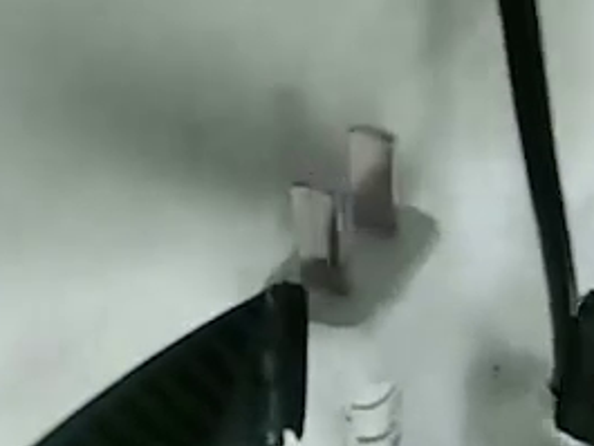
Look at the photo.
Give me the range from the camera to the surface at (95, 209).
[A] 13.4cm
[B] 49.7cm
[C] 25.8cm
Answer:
A
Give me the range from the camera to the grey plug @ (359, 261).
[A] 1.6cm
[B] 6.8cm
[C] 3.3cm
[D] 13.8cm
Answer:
D
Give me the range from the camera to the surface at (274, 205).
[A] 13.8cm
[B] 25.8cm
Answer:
A
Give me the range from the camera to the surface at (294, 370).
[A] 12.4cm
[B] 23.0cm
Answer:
A
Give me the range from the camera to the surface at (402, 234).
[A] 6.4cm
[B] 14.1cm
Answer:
B
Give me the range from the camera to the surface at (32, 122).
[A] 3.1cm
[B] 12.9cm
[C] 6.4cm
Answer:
B
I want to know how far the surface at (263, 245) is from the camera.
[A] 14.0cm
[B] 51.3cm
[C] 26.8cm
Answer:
A
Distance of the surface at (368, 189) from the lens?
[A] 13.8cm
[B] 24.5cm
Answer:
A
